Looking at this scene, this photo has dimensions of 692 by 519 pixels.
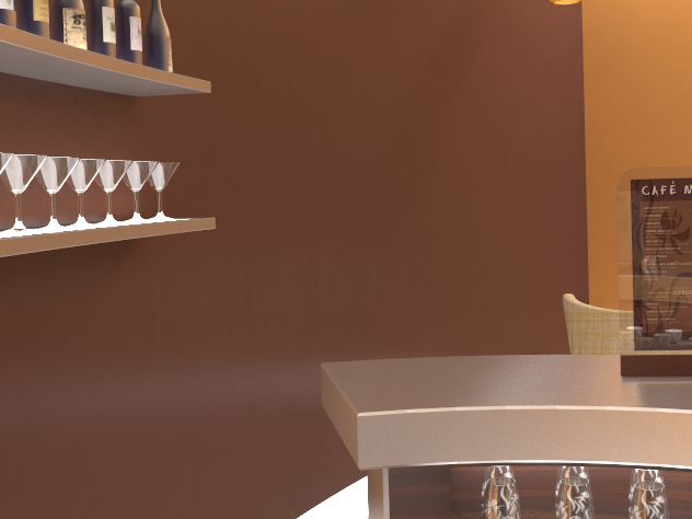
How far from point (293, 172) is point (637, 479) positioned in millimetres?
2633

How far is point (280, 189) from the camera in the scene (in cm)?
405

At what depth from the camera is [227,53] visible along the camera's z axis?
366cm

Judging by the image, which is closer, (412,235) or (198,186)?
(198,186)

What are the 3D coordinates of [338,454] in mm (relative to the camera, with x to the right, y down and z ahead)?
(-29, 893, 4510)

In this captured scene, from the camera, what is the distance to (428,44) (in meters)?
5.21

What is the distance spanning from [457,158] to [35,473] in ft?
11.2

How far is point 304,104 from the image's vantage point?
13.8 feet

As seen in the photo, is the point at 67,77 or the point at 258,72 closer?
the point at 67,77

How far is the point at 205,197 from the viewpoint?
11.6 feet

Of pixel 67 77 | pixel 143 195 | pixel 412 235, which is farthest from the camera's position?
pixel 412 235

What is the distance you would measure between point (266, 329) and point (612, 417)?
242 centimetres

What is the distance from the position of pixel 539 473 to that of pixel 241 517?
6.99 ft

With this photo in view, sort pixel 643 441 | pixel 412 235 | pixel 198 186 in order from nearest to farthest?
pixel 643 441
pixel 198 186
pixel 412 235

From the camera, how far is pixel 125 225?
2.57m

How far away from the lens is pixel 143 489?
10.3 ft

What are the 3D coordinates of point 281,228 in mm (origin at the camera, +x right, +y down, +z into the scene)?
(-264, -130, 4055)

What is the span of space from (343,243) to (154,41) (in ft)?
5.86

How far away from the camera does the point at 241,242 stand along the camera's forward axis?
3767 millimetres

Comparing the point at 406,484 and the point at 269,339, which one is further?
the point at 269,339

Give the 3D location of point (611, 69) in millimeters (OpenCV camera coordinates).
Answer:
(1838, -1315, 6563)

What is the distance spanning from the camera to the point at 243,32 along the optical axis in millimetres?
3773

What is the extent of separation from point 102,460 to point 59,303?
517 millimetres
